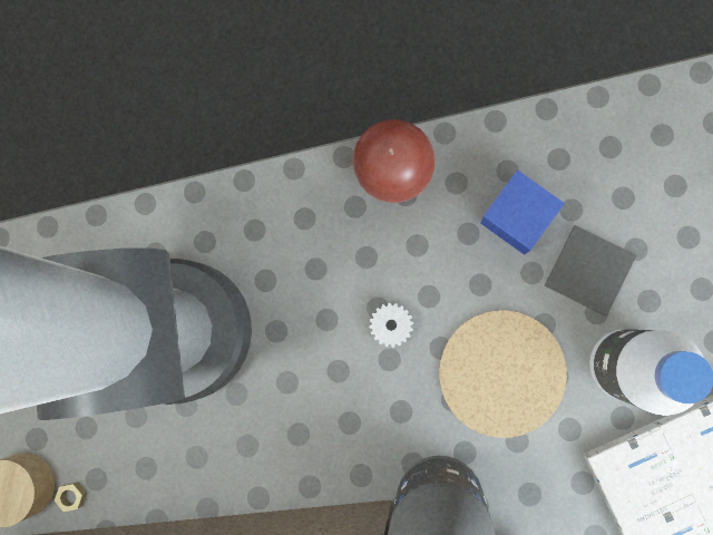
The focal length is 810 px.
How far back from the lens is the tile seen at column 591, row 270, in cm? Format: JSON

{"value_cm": 61.2}

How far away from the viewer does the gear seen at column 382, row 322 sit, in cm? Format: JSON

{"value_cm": 61.5}

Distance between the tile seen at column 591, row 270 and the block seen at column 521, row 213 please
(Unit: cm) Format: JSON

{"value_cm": 7.8}

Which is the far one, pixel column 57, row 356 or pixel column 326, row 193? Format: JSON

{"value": "pixel column 326, row 193"}

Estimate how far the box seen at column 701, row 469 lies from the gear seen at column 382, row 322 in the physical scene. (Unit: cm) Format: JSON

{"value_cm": 25.6}

